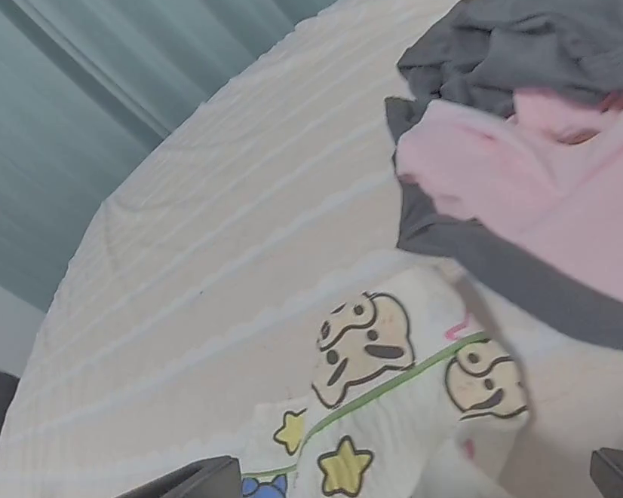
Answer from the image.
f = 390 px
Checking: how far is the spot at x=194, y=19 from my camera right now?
114.8cm.
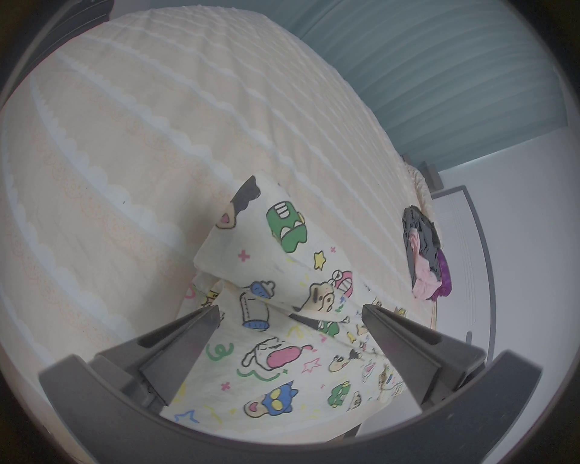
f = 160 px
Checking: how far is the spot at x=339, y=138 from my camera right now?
32.4cm.
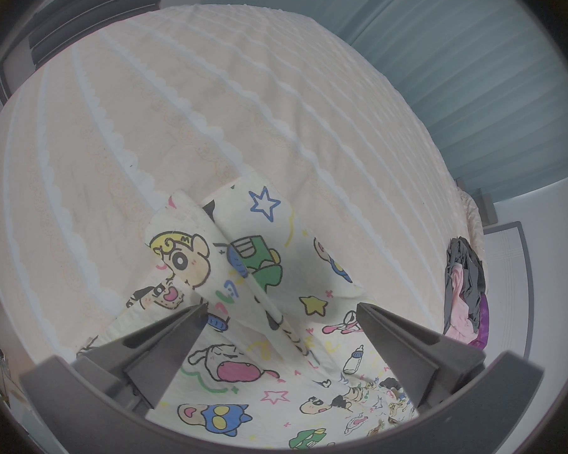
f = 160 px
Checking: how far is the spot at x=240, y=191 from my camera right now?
12.4cm.
